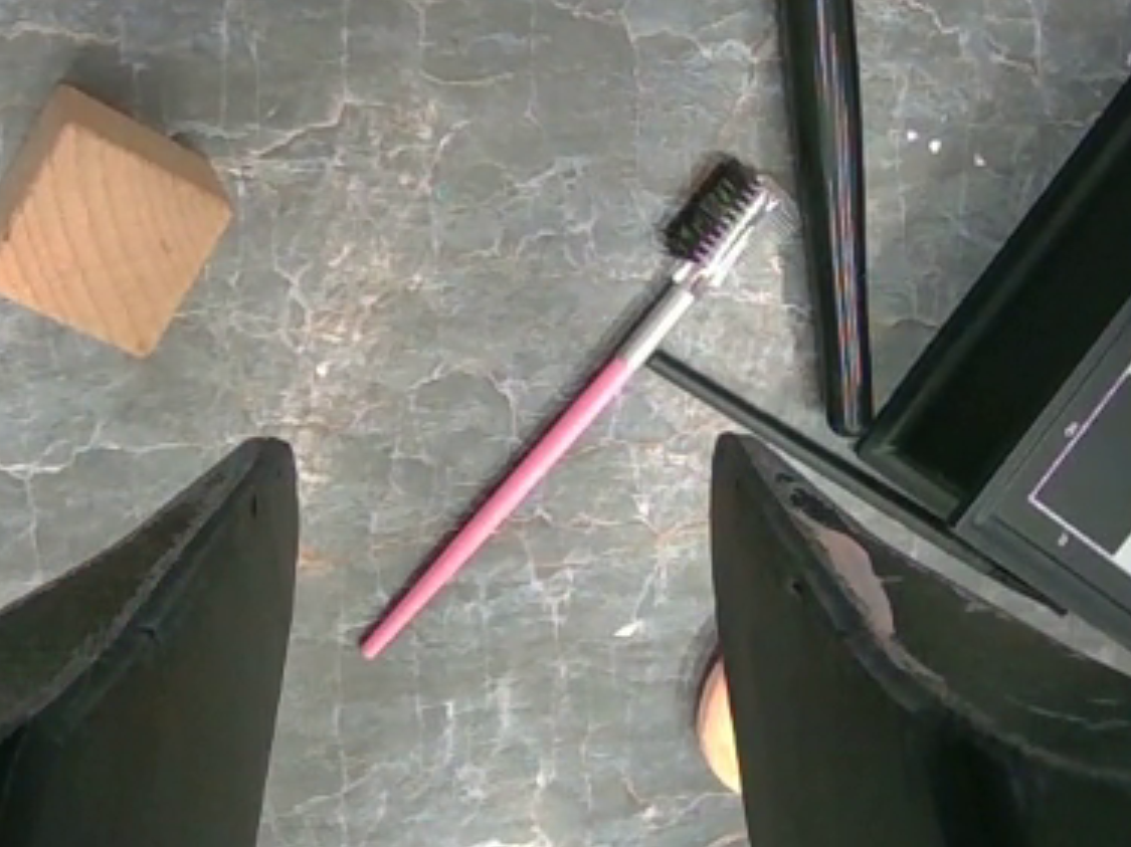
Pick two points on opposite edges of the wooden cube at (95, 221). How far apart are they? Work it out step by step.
Real span: about 3.3 cm
Opposite edges: (6, 176), (196, 274)
Span in pixels = sqrt((196 - 6)^2 + (274 - 176)^2) = 214 px
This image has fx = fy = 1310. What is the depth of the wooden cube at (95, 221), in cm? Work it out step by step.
Distance from the camera = focal length * real span / span in pixels = 1310 * 3.3 / 214 = 20.2 cm
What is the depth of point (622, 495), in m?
0.295
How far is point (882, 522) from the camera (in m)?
0.325
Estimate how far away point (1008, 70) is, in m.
0.291
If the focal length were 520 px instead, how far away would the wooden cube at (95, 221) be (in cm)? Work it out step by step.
Distance from the camera = focal length * real span / span in pixels = 520 * 3.3 / 214 = 8.0 cm
